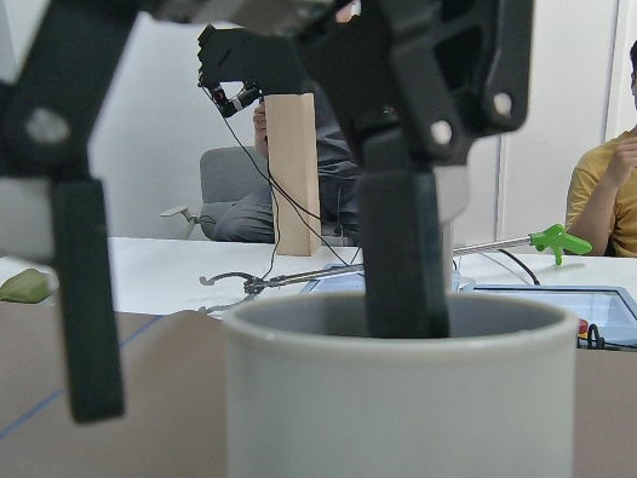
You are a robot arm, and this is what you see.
The spot at pixel (44, 165) is at a depth of 0.121 metres.
The range from the camera to the spot at pixel (446, 468) is 0.110 metres.
The spot at pixel (40, 180) lies at roughly 0.122 metres from the camera.
Between the spot at pixel (583, 122) and the spot at pixel (414, 441), the one that comes first in depth is the spot at pixel (414, 441).
The scene depth at the spot at pixel (68, 297) is 0.126 metres.
